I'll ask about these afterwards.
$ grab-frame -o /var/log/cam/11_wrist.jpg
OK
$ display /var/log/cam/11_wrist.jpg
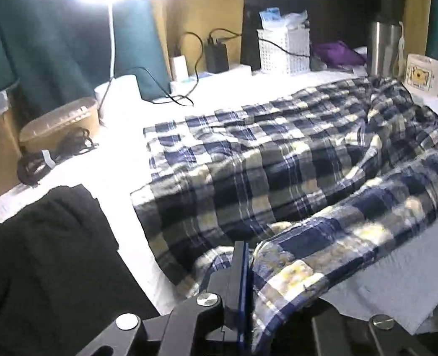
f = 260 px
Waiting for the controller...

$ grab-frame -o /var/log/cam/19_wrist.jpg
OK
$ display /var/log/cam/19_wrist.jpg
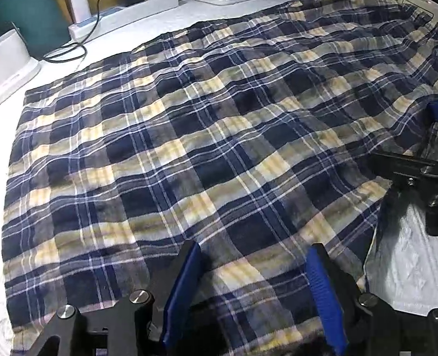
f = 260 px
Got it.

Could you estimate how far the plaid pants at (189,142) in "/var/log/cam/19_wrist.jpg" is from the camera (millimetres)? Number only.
156
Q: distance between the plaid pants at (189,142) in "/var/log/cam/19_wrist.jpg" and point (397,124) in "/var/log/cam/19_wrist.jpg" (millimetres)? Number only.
153
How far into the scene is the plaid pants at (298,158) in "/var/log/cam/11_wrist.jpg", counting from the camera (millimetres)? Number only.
219
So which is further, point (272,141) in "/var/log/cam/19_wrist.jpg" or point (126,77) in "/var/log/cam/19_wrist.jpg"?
point (126,77) in "/var/log/cam/19_wrist.jpg"
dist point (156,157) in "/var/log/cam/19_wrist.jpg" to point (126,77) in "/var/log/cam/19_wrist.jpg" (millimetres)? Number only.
106
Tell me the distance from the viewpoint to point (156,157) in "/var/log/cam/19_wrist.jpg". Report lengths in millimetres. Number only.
151
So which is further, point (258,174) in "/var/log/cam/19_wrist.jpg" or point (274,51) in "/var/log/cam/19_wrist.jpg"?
point (274,51) in "/var/log/cam/19_wrist.jpg"
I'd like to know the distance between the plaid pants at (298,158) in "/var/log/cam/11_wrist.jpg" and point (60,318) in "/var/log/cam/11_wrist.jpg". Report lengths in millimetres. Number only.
247
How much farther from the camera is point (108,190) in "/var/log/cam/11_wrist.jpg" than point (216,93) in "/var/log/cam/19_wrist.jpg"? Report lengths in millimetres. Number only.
117
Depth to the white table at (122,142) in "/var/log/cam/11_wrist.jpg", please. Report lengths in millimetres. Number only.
391
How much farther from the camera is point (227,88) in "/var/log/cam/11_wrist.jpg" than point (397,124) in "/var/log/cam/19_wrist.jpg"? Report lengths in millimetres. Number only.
376
